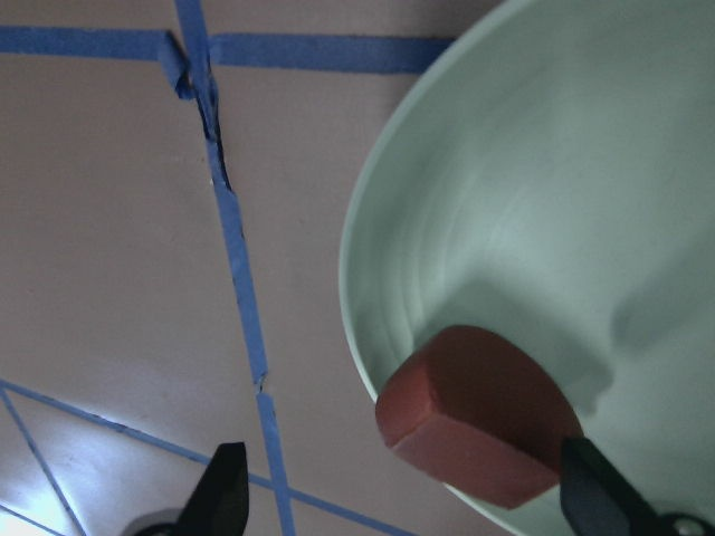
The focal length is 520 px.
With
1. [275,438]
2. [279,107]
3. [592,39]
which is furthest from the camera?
[275,438]

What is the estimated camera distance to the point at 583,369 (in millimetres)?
170

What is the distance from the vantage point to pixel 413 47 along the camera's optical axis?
0.141 metres

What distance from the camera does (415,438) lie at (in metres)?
0.149

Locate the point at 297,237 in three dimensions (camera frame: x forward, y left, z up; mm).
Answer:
(194, 23, 12)

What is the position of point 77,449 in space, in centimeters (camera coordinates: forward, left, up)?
(38.8, 21.3, -13.5)

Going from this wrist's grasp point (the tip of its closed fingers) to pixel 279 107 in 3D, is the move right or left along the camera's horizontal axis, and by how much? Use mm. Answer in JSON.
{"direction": "left", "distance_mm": 39}

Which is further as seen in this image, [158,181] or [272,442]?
[272,442]

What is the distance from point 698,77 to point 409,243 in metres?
0.082

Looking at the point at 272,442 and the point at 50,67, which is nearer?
the point at 50,67

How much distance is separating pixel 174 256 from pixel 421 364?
0.425 ft

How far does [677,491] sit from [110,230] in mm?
248

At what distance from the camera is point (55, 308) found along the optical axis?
29.1cm

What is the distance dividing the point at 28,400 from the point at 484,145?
386mm

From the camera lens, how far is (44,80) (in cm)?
20.2

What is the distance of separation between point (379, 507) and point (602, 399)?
0.145 meters

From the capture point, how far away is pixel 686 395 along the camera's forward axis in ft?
0.529

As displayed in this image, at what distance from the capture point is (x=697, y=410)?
0.163 m

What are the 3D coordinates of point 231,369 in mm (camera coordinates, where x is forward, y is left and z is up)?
(256, 63, -49)

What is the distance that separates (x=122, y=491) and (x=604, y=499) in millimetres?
388

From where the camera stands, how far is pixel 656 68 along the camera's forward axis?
0.118 m

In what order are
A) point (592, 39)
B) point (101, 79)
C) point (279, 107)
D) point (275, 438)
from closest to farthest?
point (592, 39)
point (279, 107)
point (101, 79)
point (275, 438)

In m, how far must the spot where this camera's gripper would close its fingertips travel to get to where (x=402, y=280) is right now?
0.054

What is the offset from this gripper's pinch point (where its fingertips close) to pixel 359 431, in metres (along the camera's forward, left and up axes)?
(0.083, 0.013, -0.018)

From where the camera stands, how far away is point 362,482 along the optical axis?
10.44 inches

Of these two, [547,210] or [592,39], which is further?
[547,210]

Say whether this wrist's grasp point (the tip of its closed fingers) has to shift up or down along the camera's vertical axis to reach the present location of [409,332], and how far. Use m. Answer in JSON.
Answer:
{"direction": "up", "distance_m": 0.037}
